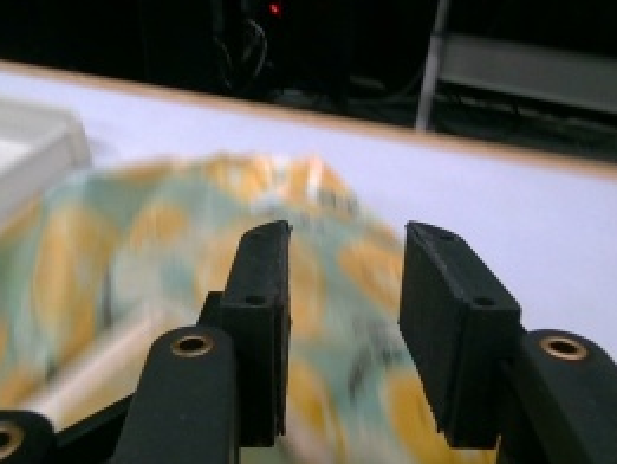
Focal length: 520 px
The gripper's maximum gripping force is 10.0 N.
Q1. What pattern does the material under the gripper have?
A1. It has large yellow-orange blotches on a pale green background.

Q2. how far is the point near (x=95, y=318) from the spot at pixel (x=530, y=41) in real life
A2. 1.629 m.

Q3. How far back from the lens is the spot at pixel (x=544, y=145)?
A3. 1.834 m.

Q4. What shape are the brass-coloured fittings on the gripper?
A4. They are round rings with a hole in the middle.

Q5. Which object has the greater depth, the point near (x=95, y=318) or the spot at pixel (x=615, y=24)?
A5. The spot at pixel (x=615, y=24).

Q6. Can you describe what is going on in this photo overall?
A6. A black two-fingered gripper is held open above a pale table. Beneath it is a blurry piece of patterned material, with part of a white object at the left edge. The area beyond the table is mostly dark, with a small red light and some cables.

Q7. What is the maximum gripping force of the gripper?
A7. The gripper's maximum gripping force is 10.0 N.

